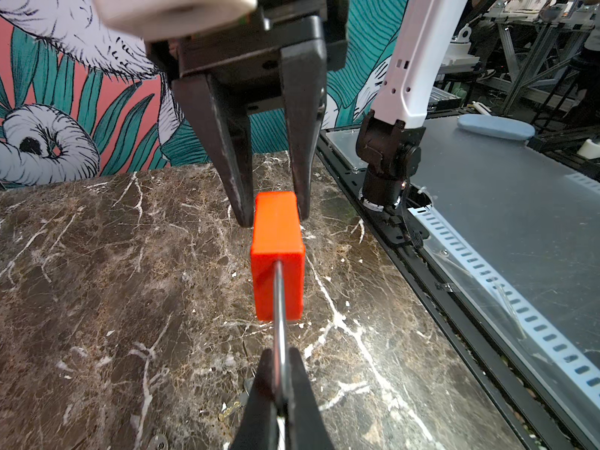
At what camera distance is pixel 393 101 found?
347mm

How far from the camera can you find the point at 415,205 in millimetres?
483

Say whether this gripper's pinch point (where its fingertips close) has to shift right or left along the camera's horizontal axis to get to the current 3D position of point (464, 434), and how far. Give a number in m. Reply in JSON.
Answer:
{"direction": "right", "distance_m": 0.157}

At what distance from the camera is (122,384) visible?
0.25 metres

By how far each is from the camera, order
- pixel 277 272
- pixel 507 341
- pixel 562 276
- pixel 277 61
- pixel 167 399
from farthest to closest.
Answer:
1. pixel 562 276
2. pixel 507 341
3. pixel 167 399
4. pixel 277 61
5. pixel 277 272

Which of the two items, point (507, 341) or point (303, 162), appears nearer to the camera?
point (303, 162)

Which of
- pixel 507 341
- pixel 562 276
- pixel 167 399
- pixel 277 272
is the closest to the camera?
pixel 277 272

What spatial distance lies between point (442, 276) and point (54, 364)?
48.4 centimetres

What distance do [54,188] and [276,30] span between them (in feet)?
2.01

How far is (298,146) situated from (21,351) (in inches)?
15.15

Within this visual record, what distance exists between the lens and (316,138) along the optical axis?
12.5cm

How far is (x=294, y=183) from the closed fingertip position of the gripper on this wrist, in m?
0.08

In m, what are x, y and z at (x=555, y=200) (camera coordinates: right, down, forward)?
(0.470, -0.043, 0.503)

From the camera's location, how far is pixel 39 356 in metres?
0.26

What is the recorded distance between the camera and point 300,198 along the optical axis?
135 mm

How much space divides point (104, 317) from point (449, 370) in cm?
40.4

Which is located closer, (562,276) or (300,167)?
(300,167)

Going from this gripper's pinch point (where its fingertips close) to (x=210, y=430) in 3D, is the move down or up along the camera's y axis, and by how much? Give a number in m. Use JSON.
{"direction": "down", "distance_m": 0.130}

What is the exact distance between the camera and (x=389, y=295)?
1.135 ft

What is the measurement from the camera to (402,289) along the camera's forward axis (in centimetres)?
35.3

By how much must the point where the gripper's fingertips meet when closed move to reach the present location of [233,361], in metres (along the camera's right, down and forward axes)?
(-0.066, 0.092, 0.181)

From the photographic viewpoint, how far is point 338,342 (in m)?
0.30

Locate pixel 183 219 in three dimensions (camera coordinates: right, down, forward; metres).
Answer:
(-0.206, -0.009, 0.429)

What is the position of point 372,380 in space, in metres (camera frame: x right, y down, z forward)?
(0.074, 0.150, 0.274)

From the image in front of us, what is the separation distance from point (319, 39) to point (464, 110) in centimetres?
92.0

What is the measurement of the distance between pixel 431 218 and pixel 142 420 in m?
0.48

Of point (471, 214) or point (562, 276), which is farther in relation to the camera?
point (471, 214)
